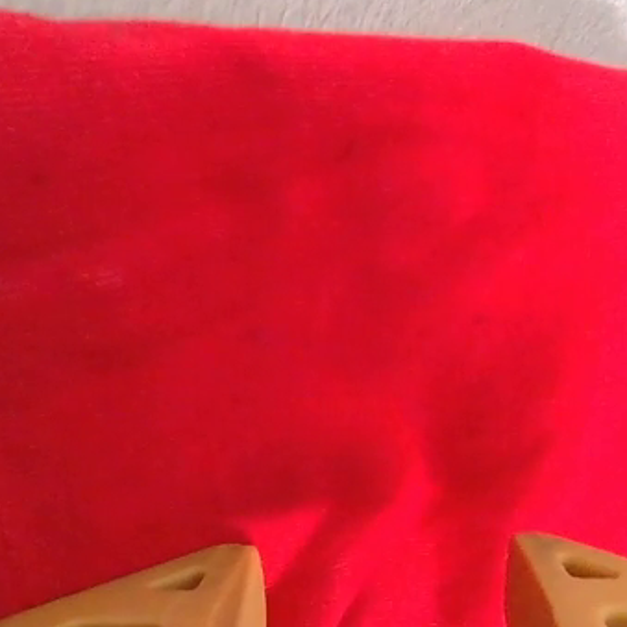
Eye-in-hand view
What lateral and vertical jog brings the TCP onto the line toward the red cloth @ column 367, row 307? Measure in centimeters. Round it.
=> 0 cm to the left, then 3 cm up
